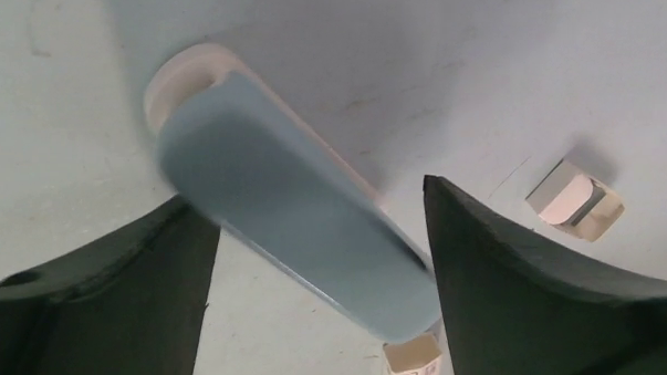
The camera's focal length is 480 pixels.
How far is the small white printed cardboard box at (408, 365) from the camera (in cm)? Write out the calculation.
Real size ~ 2.9 cm
Opposite edges: (389, 368), (440, 362)
Size in pixels = sqrt((440 - 389)**2 + (368 - 362)**2) = 51 px
Distance from the camera = focal length * real size / size in pixels = 480 * 2.9 / 51 = 27.3 cm
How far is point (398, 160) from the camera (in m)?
0.18
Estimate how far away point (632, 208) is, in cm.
30.3
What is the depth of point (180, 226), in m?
0.11
